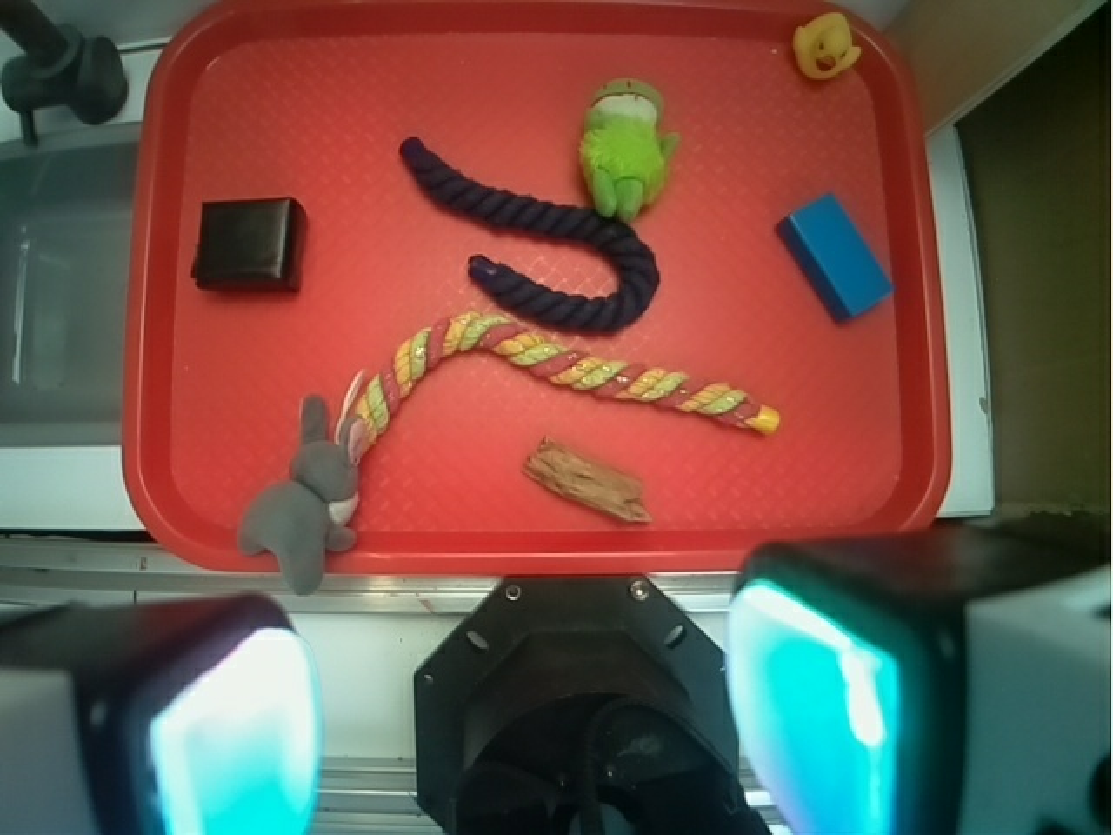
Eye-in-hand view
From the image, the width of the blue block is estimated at 3.3 cm.
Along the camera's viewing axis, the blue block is 28.0 cm out.
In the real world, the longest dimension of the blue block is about 6.0 cm.
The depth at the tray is 28.7 cm.
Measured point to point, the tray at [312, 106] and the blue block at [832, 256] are 27.6 cm apart.
